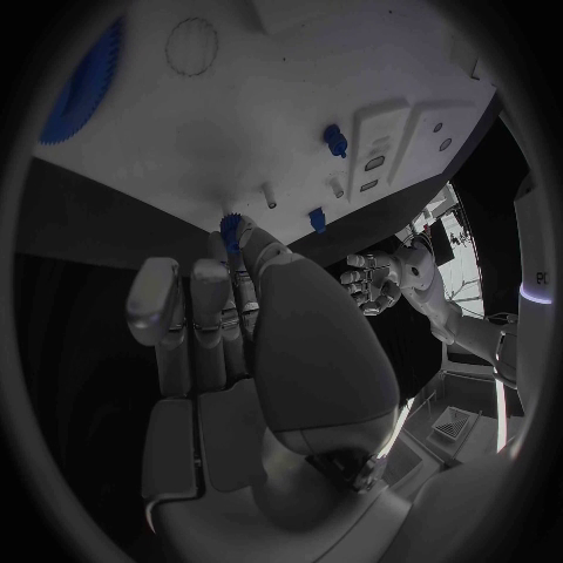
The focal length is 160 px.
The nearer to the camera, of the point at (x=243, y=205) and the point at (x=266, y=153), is the point at (x=266, y=153).
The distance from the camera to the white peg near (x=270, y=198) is 5.1 inches.
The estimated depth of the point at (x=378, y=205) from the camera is 10.0 inches.
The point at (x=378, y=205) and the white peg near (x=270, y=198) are 9.6 inches apart.
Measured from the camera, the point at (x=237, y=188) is 4.8 inches away.
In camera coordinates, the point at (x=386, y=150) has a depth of 4.4 inches.
